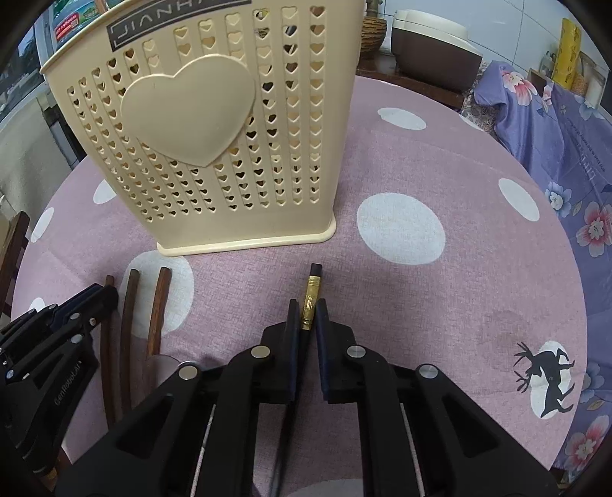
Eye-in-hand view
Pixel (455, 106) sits 42.3 centimetres from the camera.
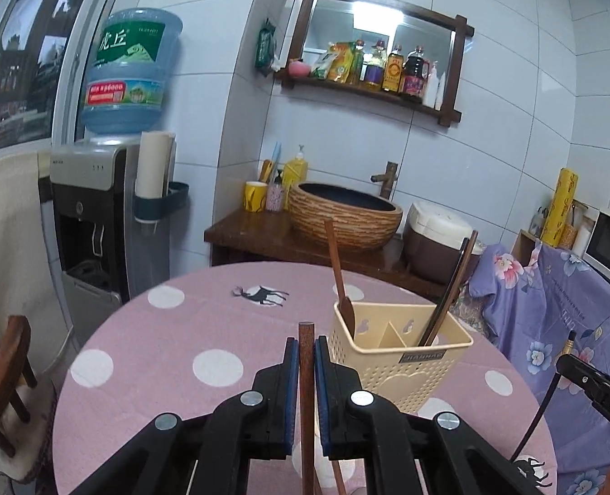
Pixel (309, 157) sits 113.7 centimetres from the camera.
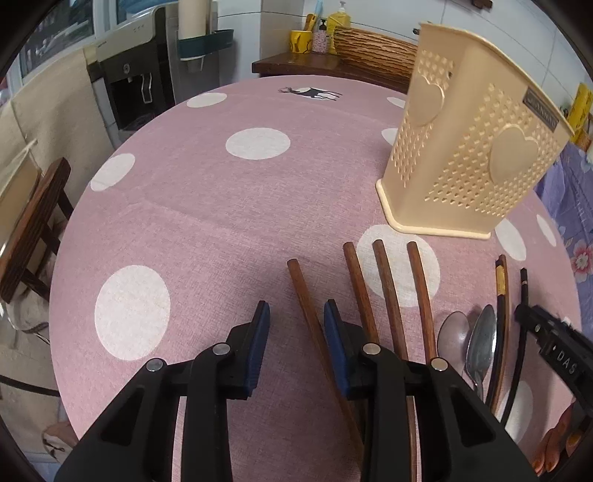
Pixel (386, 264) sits 14.8 centimetres from the camera.
